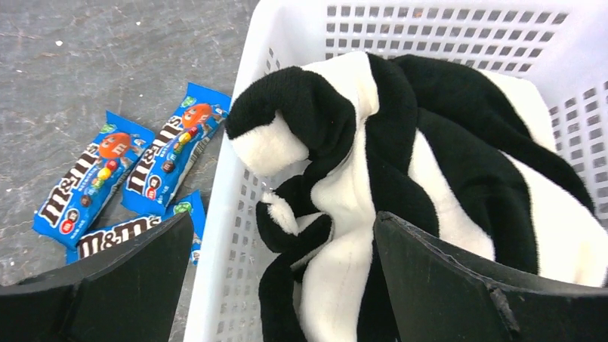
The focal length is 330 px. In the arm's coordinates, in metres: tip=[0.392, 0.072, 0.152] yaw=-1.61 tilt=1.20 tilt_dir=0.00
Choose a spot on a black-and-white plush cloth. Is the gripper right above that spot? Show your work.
Black-and-white plush cloth: at (420, 132)
Going straight down, the gripper lands at: (292, 236)
Gap right in the picture ~ 0.084 m
Gap up in the picture ~ 0.065 m
Picture right, in the arm's axes = (cos(yaw), sin(yaw)) = (cos(-1.61), sin(-1.61)) = (-0.039, -0.999)
Picture up, in the arm's axes = (-sin(yaw), cos(yaw)) = (0.999, -0.039)
Move = gap right * picture right + gap up * picture up = 0.084 * (-0.039, -0.999) + 0.065 * (0.999, -0.039) = (0.062, -0.086) m
Target = tip + move = (0.392, 0.072) + (0.062, -0.086) = (0.454, -0.014) m
Length of the move = sqrt(0.062**2 + (-0.086)**2) = 0.106 m
Lined up (within 0.02 m)? 0.106 >= 0.02, so no
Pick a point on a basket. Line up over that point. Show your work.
Basket: at (535, 41)
Going straight down, the gripper lands at: (292, 236)
Gap right in the picture ~ 0.166 m
Gap up in the picture ~ 0.129 m
Picture right, in the arm's axes = (cos(yaw), sin(yaw)) = (cos(-1.61), sin(-1.61)) = (-0.039, -0.999)
Picture up, in the arm's axes = (-sin(yaw), cos(yaw)) = (0.999, -0.039)
Move = gap right * picture right + gap up * picture up = 0.166 * (-0.039, -0.999) + 0.129 * (0.999, -0.039) = (0.122, -0.171) m
Target = tip + move = (0.392, 0.072) + (0.122, -0.171) = (0.514, -0.099) m
Length of the move = sqrt(0.122**2 + (-0.171)**2) = 0.210 m
Lined up before moving (within 0.02 m)? 0.210 >= 0.02, so no
